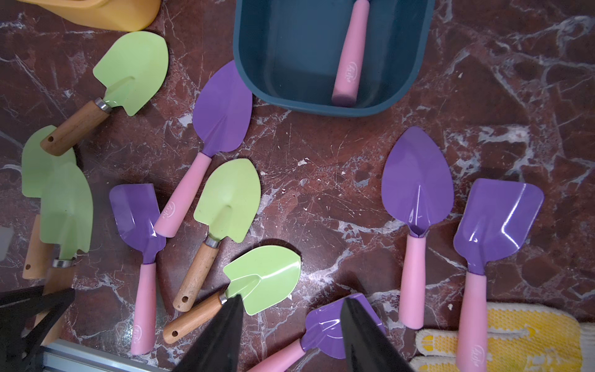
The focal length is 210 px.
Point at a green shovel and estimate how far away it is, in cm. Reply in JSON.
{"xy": [264, 276], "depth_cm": 27.4}
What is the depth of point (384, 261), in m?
0.258
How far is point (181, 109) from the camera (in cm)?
26.9
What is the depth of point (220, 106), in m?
0.255
